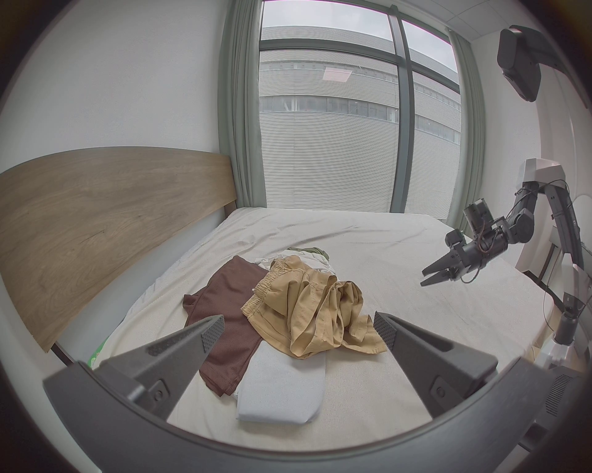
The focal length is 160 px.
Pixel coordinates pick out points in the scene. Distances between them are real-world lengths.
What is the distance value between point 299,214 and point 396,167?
114.0 centimetres

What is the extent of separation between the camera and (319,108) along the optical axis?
120.1cm

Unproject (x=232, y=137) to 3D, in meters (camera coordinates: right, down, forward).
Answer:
(-0.515, -0.815, 1.133)

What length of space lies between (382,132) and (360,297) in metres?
1.634

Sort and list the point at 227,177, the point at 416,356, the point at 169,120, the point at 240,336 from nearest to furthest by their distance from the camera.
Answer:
the point at 416,356, the point at 240,336, the point at 169,120, the point at 227,177

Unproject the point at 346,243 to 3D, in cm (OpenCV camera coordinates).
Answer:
(25.4, 3.5, 78.0)

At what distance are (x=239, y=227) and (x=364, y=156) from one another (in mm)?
1303

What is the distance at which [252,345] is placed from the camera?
0.921ft

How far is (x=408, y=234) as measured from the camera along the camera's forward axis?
0.892 metres

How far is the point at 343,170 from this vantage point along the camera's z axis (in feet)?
4.658

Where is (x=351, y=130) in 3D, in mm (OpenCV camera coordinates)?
(525, -990, 1274)

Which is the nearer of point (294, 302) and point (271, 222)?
point (294, 302)

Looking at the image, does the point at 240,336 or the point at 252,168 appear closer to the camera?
the point at 240,336

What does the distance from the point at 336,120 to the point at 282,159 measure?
0.625 m

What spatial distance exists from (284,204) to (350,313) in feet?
4.282

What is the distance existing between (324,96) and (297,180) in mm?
847

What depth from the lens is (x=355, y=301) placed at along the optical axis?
34.6cm

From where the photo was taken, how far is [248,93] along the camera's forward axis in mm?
962

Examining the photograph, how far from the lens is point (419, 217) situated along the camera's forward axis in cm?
127.7

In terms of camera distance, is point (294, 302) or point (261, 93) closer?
point (294, 302)

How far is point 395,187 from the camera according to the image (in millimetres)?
1450

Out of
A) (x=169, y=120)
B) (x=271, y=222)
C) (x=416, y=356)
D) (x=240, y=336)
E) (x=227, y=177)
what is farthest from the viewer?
(x=227, y=177)

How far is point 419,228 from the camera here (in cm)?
101.6
